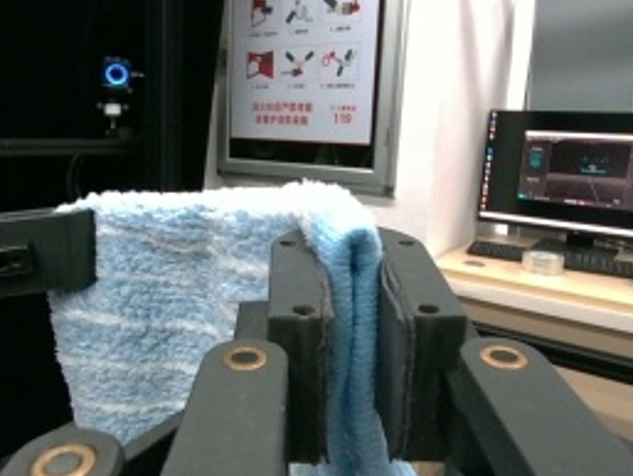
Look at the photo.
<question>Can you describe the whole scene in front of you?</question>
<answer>A fluffy blue towel with white stripes is held in your dark gripper, and another dark gripper-like part touches it on the left. Behind it, a framed poster with red and grey pictures hangs on a white wall, and a device with a glowing blue ring stands in a dark area. On the right, a computer monitor and keyboard sit on a light wooden desk.</answer>
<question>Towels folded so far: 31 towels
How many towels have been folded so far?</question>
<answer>31 towels have been folded so far.</answer>
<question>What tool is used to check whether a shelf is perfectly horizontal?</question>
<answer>A spirit level</answer>
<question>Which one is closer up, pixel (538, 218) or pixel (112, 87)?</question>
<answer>pixel (112, 87)</answer>
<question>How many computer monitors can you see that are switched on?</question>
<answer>Just one</answer>
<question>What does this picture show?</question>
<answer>A dark gripper is pinching a light blue and white towel, with a framed poster and a desk with a computer behind it.</answer>
